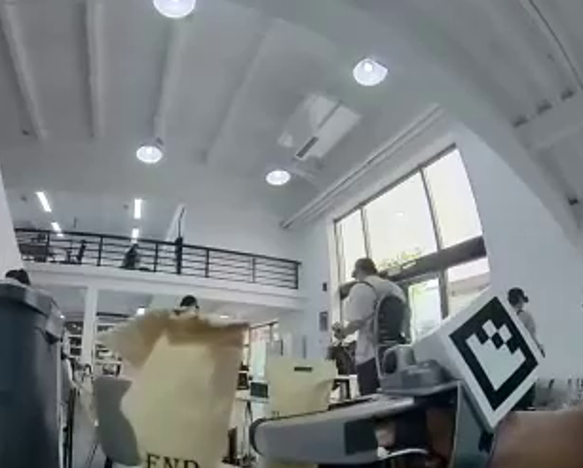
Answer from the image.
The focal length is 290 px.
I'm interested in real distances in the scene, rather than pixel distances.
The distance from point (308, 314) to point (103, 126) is 20.3 feet.
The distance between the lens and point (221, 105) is 17.6 feet.
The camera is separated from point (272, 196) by 25.1 feet.
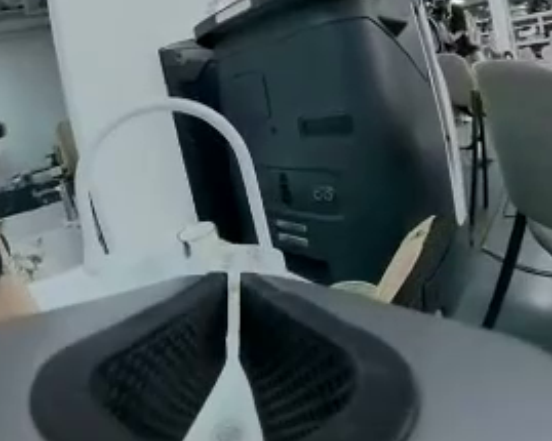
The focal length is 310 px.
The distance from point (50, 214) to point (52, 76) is 9.2 feet.
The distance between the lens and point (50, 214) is 3.8 feet.
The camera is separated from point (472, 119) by 4.0 feet.
